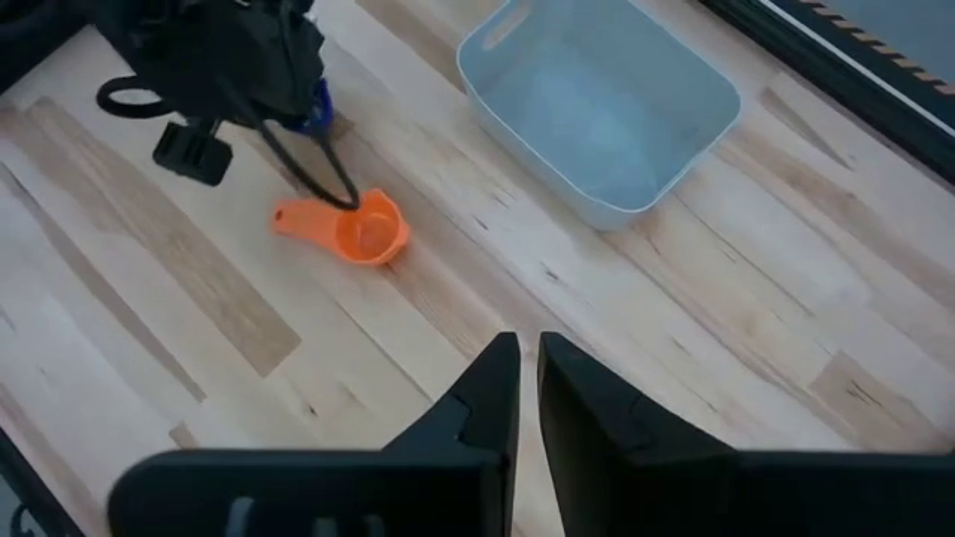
Is the orange measuring cup less than 20 centimetres from the gripper's fingertips? Return a boolean.
False
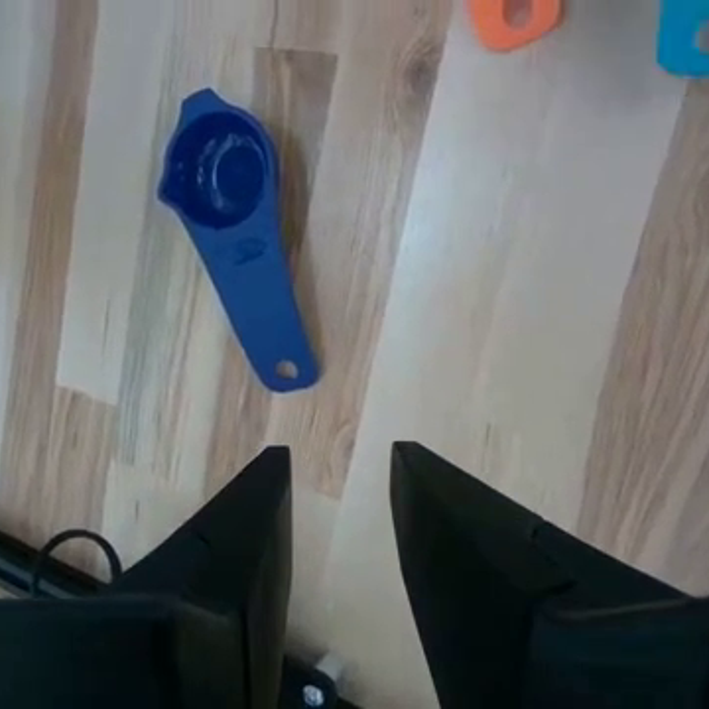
Is the dark blue measuring cup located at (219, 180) less than 13 centimetres from the gripper's fingertips? Return a boolean.
False
